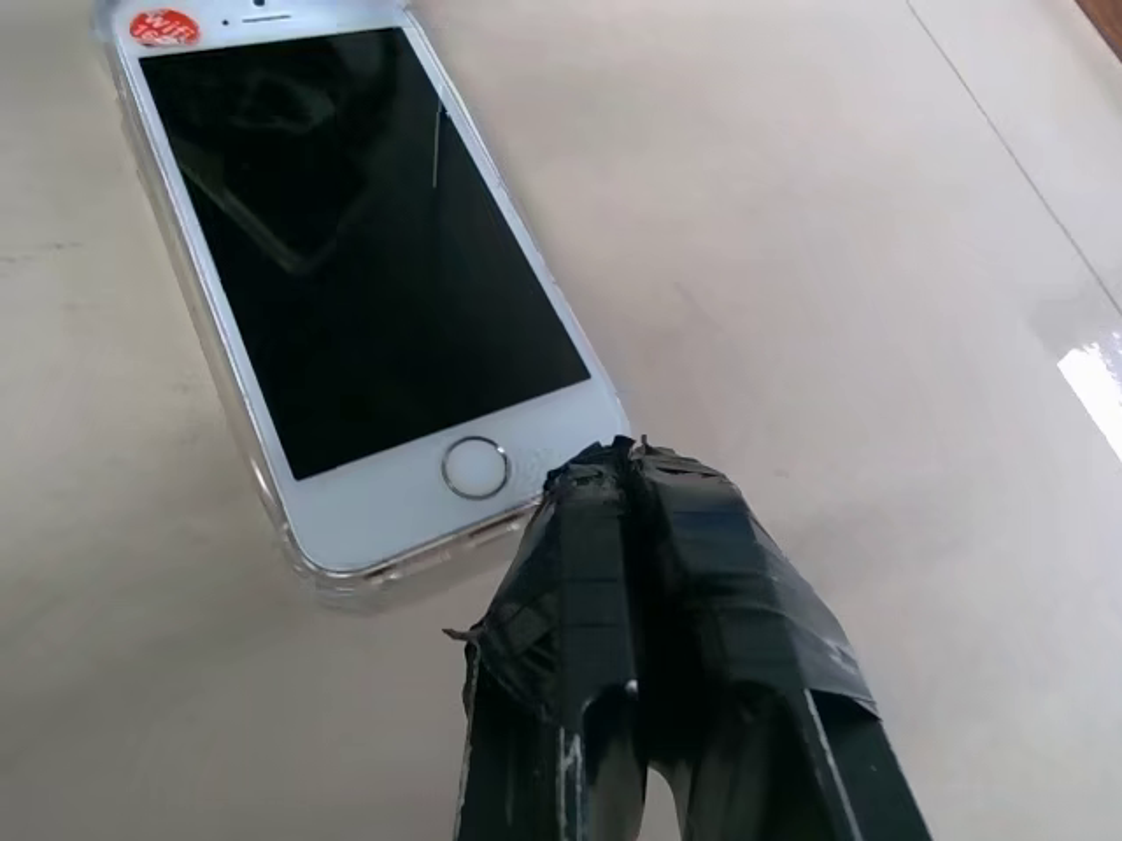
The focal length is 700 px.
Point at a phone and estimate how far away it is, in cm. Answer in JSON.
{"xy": [458, 395], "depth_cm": 11.9}
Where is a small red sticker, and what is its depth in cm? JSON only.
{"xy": [165, 34], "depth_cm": 13.3}
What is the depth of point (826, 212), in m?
0.171
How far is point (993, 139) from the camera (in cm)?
20.5
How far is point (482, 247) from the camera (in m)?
0.135
